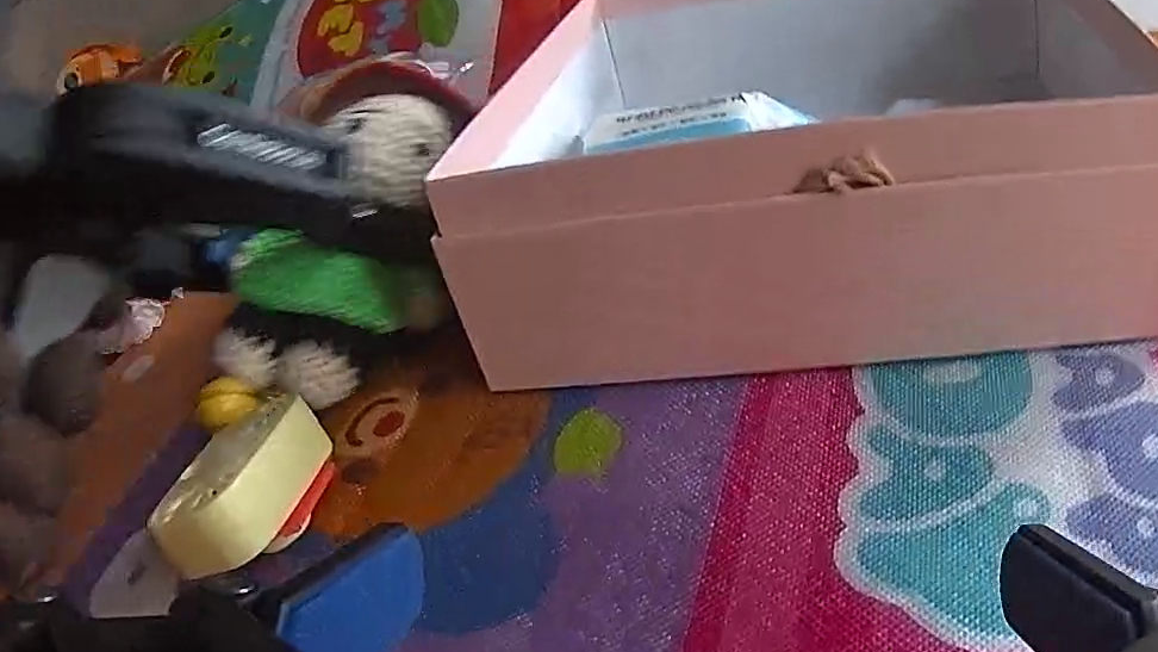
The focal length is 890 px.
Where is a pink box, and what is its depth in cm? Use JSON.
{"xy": [1043, 211], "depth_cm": 19.6}
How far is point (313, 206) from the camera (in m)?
0.22
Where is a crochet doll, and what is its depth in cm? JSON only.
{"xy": [315, 318], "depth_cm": 25.5}
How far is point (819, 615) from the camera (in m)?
0.17
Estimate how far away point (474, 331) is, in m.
0.24
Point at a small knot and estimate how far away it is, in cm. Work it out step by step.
Location: (845, 173)
Edges: (800, 179), (885, 166)
Size in the image = sqrt((885 - 800)^2 + (179 - 166)^2) = 86 px
Real size: about 2.0 cm
Distance = focal length * real size / size in the image = 890 * 2.0 / 86 = 20.7 cm
